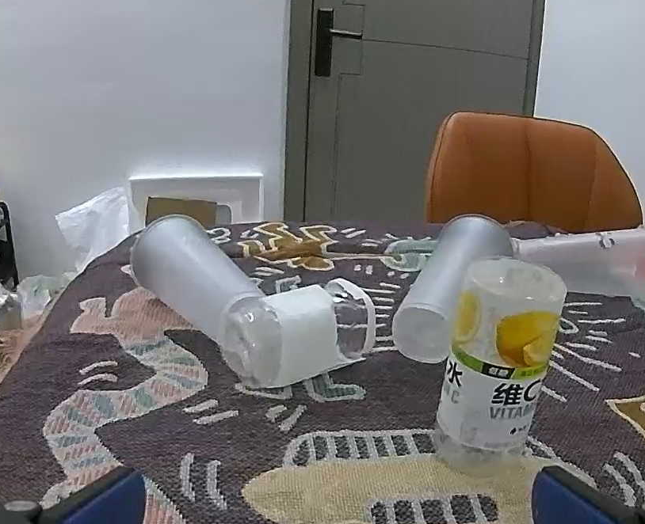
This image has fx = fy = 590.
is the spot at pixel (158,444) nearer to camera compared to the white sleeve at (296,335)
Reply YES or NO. YES
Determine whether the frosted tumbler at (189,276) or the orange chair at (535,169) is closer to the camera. frosted tumbler
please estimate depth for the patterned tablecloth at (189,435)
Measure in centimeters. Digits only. 36
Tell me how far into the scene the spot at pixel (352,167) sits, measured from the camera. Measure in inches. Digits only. 77
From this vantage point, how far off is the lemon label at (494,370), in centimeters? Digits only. 31
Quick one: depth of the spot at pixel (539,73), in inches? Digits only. 75
